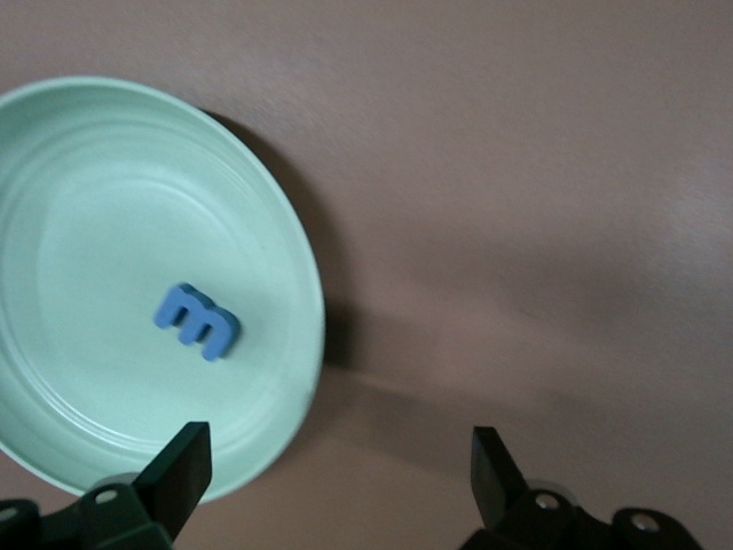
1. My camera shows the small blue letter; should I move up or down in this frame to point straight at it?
Up.
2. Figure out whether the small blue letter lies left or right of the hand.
Left.
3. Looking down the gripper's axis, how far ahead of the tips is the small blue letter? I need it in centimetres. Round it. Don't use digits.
Five centimetres.
